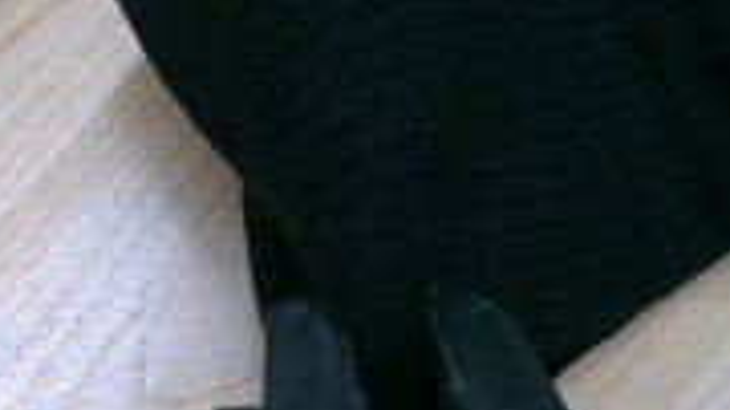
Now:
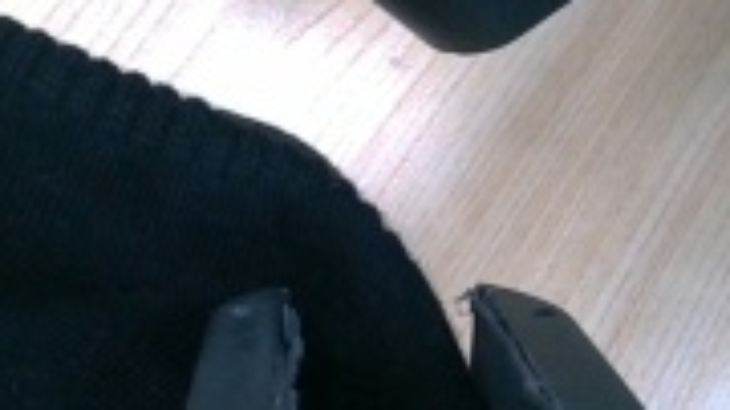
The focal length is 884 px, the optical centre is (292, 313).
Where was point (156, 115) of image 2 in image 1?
moved
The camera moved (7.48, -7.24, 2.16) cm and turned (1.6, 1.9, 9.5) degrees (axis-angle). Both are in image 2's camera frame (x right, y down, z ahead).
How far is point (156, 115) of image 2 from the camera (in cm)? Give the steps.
Same point in image 1: it moved, so can't triangulate
Depth ≈ 9.1 cm
